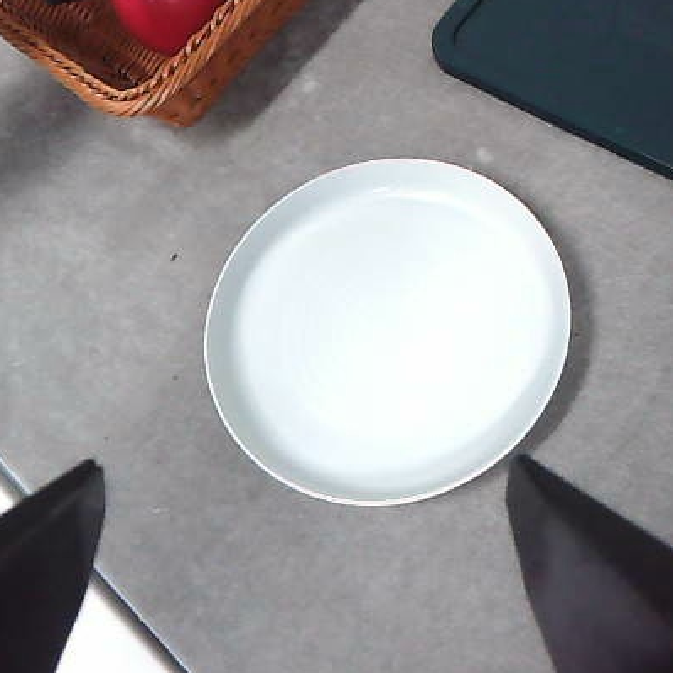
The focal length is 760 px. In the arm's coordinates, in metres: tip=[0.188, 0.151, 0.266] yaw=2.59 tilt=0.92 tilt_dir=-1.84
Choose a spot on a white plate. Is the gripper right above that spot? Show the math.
White plate: pixel (388, 328)
Spot straight below the gripper: (496, 628)
Gap right in the picture: about -0.036 m
Gap up in the picture: about 0.141 m
Picture right, in the arm's axes = (cos(yaw), sin(yaw)) = (cos(2.59), sin(2.59)) = (-0.852, 0.524)
Picture up, in the arm's axes = (-sin(yaw), cos(yaw)) = (-0.524, -0.852)
Move = gap right * picture right + gap up * picture up = -0.036 * (-0.852, 0.524) + 0.141 * (-0.524, -0.852) = (-0.043, -0.139) m
Goal = tip + move = (0.188, 0.151) + (-0.043, -0.139) = (0.145, 0.012) m
Length of the move = sqrt((-0.043)^2 + (-0.139)^2) = 0.145 m
Lined up (within 0.02 m)? 0.145 >= 0.02, so no
